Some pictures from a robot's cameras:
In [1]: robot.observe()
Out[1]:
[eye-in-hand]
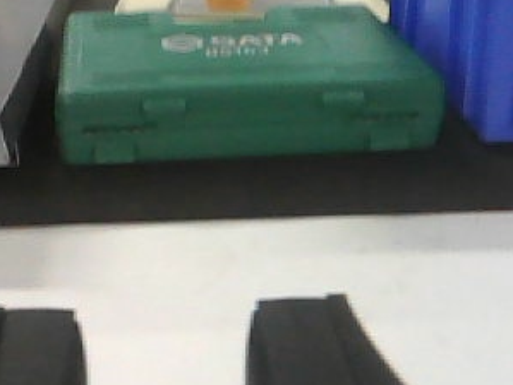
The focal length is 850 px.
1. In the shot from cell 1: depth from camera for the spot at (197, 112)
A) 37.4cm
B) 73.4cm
B
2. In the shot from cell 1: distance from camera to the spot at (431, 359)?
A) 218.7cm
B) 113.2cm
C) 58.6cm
C
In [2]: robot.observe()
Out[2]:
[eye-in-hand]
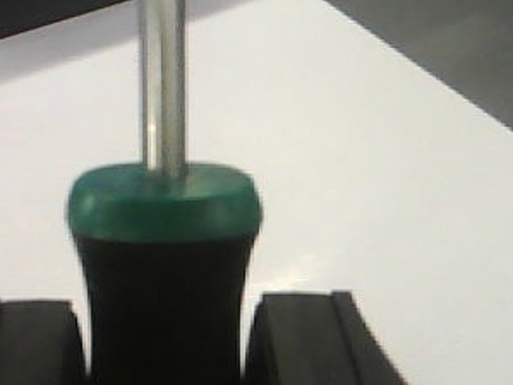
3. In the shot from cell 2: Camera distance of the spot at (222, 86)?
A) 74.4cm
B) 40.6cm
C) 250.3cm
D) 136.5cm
A
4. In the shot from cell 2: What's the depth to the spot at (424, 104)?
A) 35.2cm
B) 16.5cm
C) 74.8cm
C
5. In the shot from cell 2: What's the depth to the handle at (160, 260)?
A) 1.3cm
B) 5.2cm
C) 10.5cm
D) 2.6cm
C
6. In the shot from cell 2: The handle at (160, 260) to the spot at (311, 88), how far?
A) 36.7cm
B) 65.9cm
B
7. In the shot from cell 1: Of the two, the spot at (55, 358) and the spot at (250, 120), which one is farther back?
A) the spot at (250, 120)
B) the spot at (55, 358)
A
